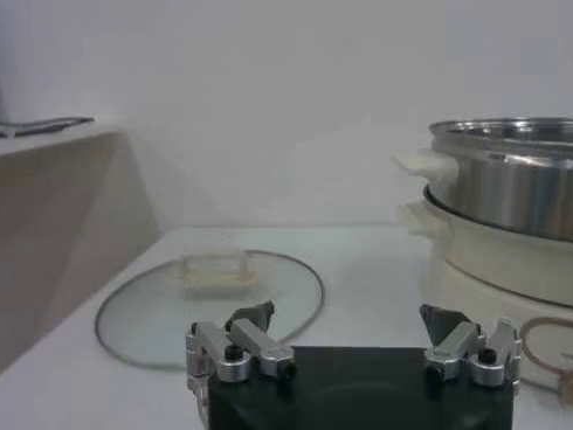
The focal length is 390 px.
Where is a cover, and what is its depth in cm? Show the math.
Position in the image: (211, 302)
Edges: (98, 338), (313, 274)
Apparent size = sqrt((313 - 98)^2 + (338 - 274)^2) = 224 px
Actual size: about 27.5 cm
Distance from the camera = focal length * actual size / apparent size = 390 * 27.5 / 224 = 47.9 cm
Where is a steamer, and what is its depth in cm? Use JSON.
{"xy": [568, 209], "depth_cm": 28.2}
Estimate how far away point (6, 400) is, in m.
0.347
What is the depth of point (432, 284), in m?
0.420
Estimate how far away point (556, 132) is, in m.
0.483
